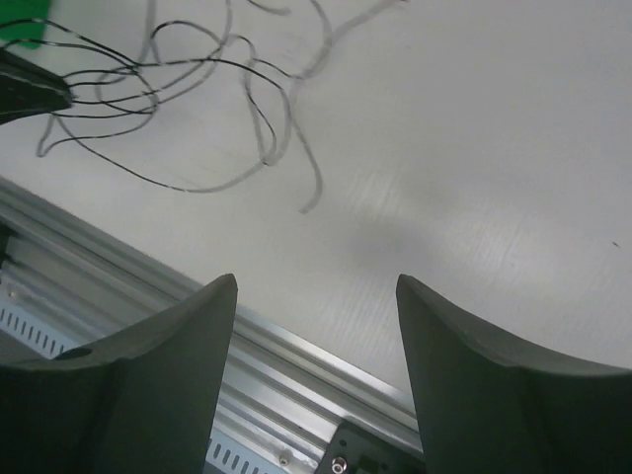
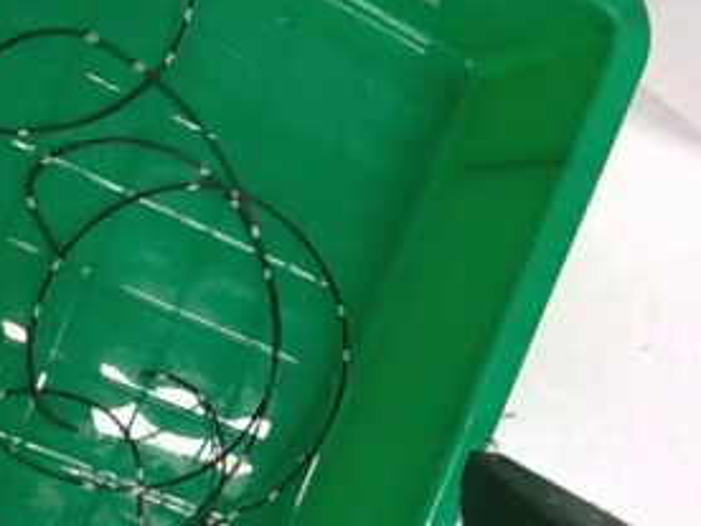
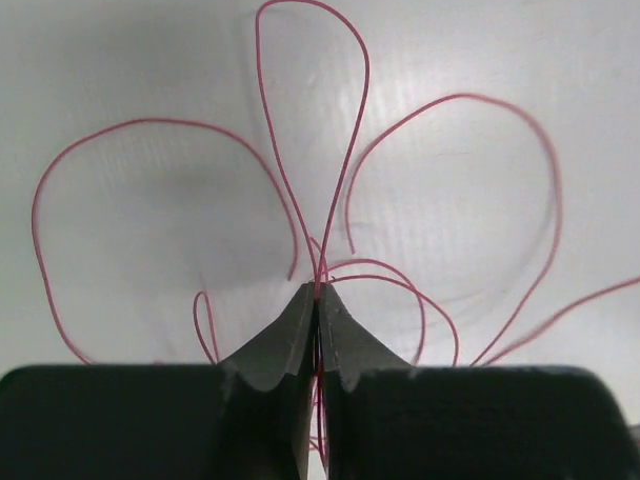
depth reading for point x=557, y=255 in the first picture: 12 in
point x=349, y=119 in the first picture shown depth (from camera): 13 in
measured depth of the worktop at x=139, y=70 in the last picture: 6 in
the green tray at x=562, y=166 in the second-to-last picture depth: 11 in
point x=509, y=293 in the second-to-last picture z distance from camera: 10 in
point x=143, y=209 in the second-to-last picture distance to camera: 11 in
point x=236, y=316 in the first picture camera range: 15 in
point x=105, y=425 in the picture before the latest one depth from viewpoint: 11 in
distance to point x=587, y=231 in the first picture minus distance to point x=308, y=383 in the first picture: -2 in
